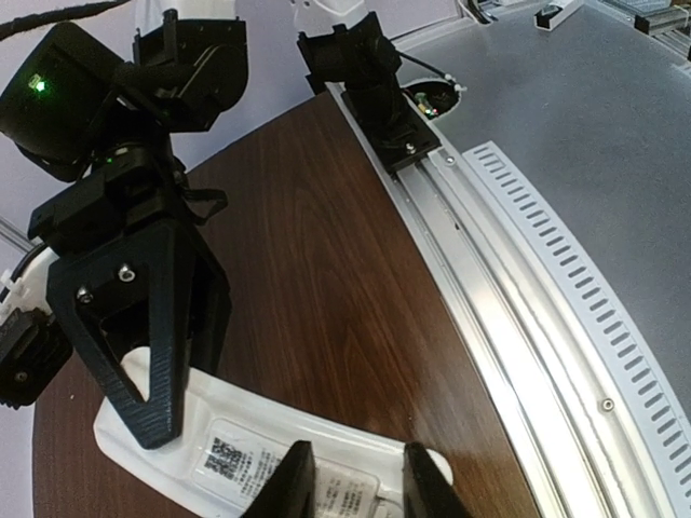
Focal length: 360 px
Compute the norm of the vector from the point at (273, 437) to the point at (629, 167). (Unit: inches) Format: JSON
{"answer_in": 14.9}
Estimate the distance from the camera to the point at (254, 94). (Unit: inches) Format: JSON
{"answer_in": 21.5}
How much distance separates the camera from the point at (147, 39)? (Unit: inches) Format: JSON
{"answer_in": 6.9}
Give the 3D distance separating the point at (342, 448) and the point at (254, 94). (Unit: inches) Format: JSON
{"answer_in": 23.2}
